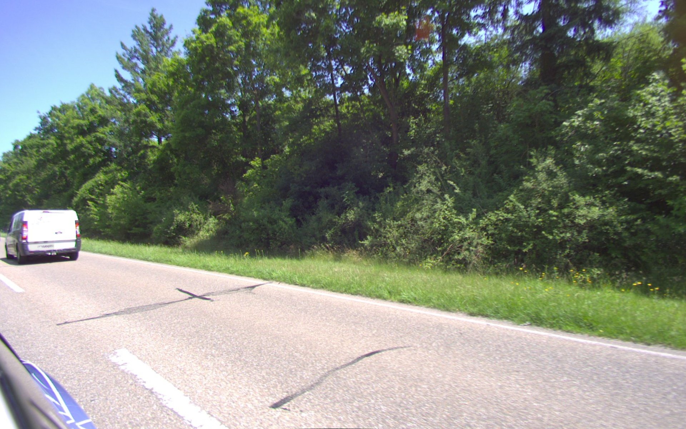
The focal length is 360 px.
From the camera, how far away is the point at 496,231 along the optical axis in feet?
30.5

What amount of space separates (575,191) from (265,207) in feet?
41.2

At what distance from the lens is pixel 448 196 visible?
11.3 meters

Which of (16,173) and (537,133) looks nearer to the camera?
(537,133)

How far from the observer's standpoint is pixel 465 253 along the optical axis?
9.19 metres

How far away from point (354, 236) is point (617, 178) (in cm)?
775

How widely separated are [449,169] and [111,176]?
36.9 meters

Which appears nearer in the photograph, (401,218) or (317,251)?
(401,218)

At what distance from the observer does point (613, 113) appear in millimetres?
8427

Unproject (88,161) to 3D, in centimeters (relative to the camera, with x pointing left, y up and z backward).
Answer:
(2671, 537, -3814)

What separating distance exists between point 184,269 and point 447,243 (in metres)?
7.86

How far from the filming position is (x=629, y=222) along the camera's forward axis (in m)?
7.43

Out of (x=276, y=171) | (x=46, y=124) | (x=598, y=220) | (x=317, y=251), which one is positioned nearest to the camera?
(x=598, y=220)

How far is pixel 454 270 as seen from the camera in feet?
30.3

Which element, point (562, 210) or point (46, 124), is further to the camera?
point (46, 124)

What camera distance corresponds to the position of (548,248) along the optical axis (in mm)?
8470

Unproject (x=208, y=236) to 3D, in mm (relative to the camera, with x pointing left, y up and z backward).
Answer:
(7174, -1245, -19797)

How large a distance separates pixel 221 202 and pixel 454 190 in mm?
14742

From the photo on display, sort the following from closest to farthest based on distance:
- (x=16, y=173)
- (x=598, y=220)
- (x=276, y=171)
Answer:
1. (x=598, y=220)
2. (x=276, y=171)
3. (x=16, y=173)

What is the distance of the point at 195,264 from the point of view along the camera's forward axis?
1095 cm

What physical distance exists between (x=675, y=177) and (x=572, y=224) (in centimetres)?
199

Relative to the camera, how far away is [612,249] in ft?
27.4

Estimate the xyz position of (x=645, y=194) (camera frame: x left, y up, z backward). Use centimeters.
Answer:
(-749, 44, -868)
